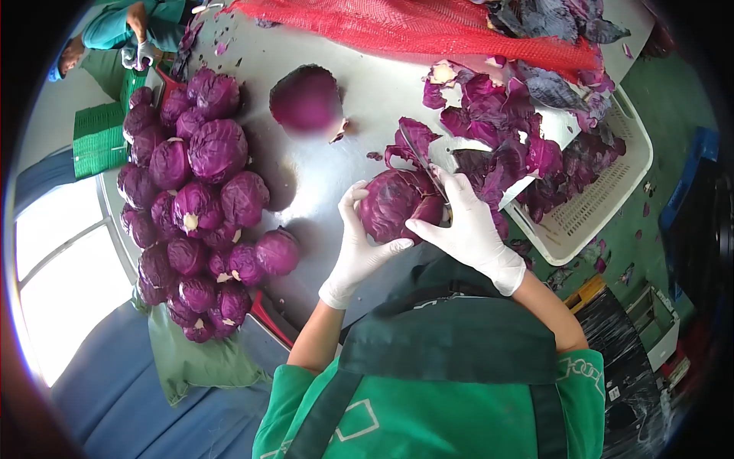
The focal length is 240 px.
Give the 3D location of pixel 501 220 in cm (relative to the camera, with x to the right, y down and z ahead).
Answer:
(21.6, -2.0, 35.5)

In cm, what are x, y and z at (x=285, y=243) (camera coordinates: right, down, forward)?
(-17.3, 2.3, 44.4)

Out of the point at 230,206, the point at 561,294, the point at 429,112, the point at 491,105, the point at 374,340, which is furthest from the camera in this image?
the point at 561,294

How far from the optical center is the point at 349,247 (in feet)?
1.06

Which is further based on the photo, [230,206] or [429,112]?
[230,206]

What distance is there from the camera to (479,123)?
30.2 centimetres

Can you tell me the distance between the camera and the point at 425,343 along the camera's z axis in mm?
207

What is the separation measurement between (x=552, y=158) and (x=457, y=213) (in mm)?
210

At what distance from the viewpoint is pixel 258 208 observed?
43.5 centimetres

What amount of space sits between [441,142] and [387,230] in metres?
0.17

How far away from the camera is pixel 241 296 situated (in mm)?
540

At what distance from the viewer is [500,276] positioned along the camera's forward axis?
25.2cm

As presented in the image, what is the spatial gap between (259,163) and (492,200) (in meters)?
0.48

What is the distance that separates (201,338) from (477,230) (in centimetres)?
78.2

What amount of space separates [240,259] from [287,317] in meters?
0.21

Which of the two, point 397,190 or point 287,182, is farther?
point 287,182

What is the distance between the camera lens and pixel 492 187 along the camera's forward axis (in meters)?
0.34

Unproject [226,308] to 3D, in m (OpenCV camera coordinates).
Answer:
(-0.375, 0.196, 0.493)

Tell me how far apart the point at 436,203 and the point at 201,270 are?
0.57 metres

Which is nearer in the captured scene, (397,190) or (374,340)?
(374,340)

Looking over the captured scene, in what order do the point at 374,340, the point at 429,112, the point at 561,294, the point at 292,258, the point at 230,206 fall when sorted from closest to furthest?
the point at 374,340 → the point at 429,112 → the point at 230,206 → the point at 292,258 → the point at 561,294

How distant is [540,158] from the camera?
0.28 metres

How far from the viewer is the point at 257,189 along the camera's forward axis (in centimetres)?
41.9
